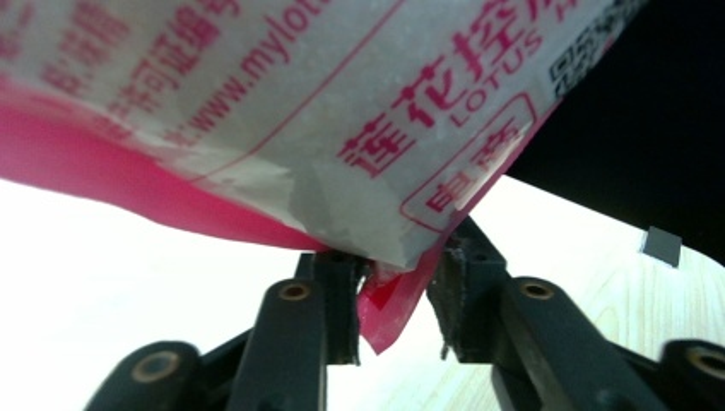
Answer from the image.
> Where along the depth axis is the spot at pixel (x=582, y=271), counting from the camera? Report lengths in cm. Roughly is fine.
22cm
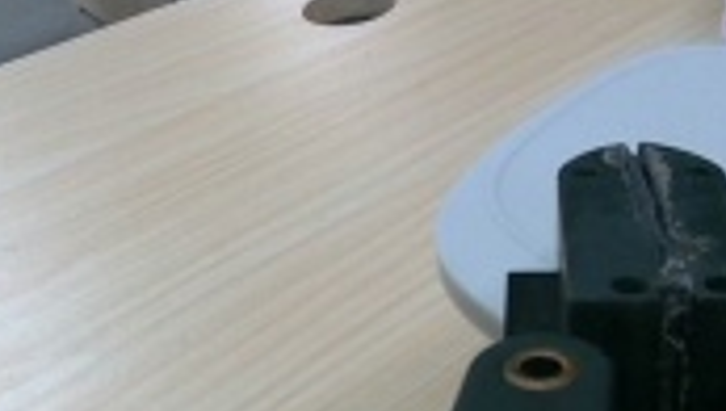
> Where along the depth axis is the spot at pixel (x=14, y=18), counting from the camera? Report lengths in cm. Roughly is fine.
231cm
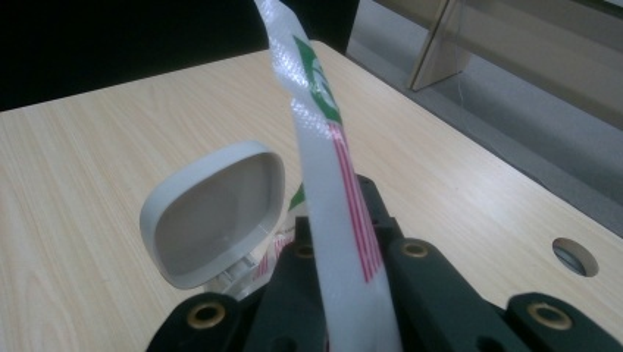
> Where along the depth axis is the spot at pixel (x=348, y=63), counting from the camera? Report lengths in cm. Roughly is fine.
59cm
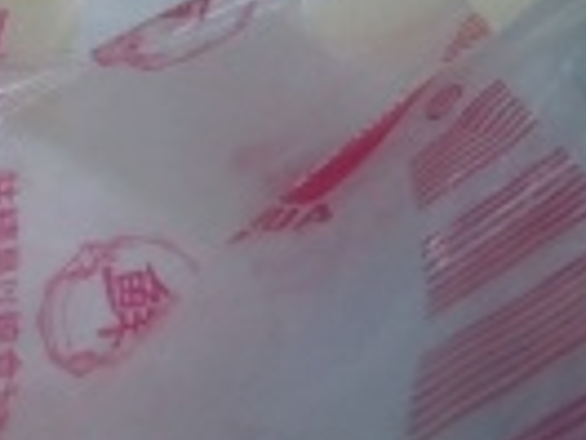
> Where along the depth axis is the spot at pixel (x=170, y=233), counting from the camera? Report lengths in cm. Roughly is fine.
14cm
